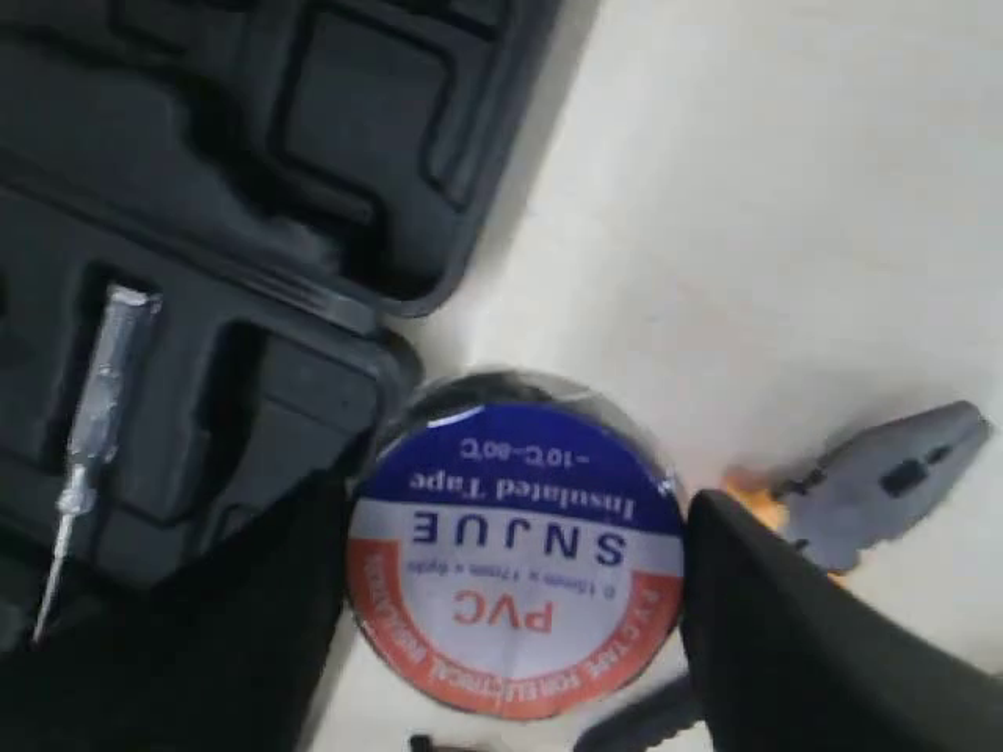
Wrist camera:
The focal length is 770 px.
What does the black tape roll measure across?
=> The black tape roll: about 2.0 in.
Please report the distance between the lens and the black tape roll.
=> About 4.5 in.
